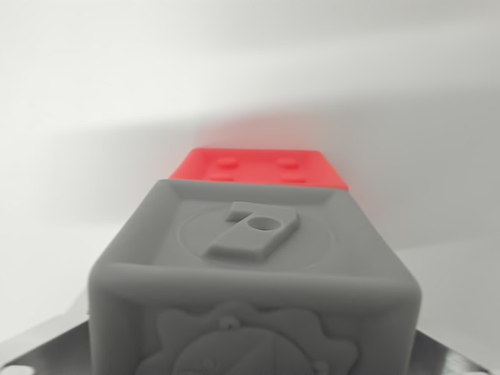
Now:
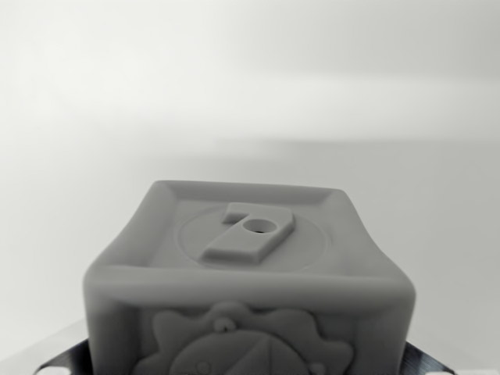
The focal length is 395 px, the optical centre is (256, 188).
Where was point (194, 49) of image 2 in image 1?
out of view
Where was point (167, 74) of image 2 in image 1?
out of view
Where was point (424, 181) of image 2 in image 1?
out of view
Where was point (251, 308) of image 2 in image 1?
moved
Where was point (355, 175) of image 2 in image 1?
out of view
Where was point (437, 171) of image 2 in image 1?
out of view
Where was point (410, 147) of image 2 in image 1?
out of view
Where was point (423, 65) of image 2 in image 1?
out of view
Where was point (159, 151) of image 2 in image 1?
out of view
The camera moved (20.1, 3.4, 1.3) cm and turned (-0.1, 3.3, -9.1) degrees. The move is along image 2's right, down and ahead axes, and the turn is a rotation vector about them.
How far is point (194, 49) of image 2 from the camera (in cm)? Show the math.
In image 1: out of view, so can't triangulate
Depth ≈ 15.2 cm
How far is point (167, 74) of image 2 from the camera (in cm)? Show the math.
In image 1: out of view, so can't triangulate
Depth ≈ 15.5 cm
